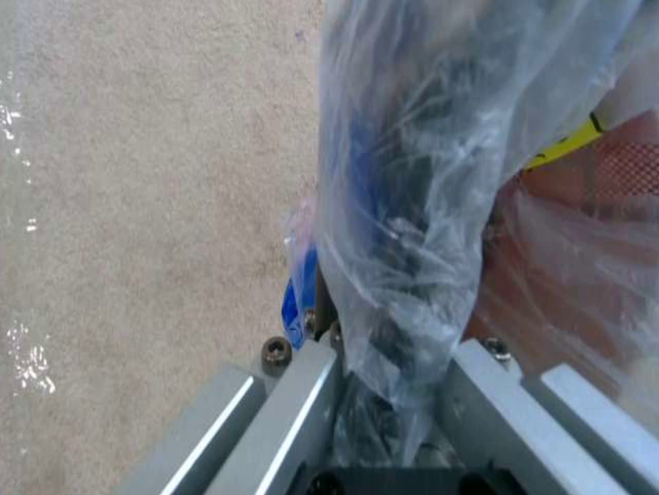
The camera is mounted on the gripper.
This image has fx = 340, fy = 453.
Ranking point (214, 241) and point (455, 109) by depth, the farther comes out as point (214, 241).
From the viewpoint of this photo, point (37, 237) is 15.9 in away.
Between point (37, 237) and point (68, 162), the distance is 3.0 in.
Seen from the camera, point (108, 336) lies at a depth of 16.8 in.
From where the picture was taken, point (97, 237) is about 16.6 in away.
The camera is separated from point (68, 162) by 16.2 in.
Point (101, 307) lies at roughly 16.7 in from the camera.
